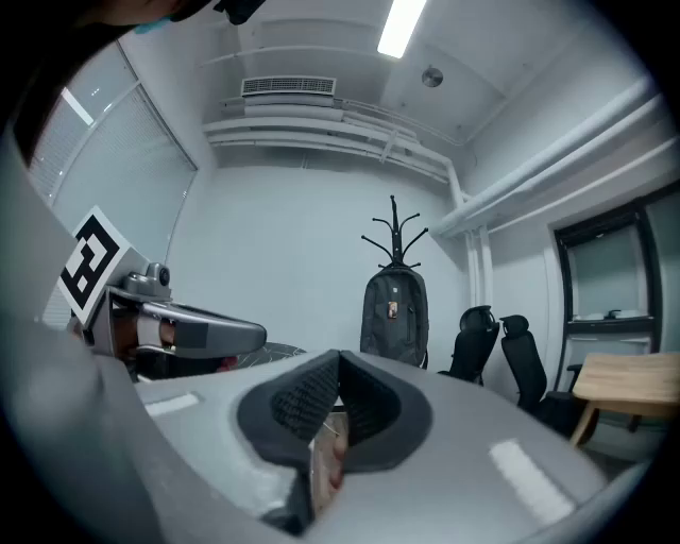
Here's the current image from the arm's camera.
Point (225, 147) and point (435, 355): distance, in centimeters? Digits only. 361.0
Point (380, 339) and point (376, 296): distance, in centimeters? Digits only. 20.2
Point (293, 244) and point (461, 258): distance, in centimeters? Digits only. 204.0
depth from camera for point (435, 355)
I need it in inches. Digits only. 59.2
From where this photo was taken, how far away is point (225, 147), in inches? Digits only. 59.7
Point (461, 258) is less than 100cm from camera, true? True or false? false
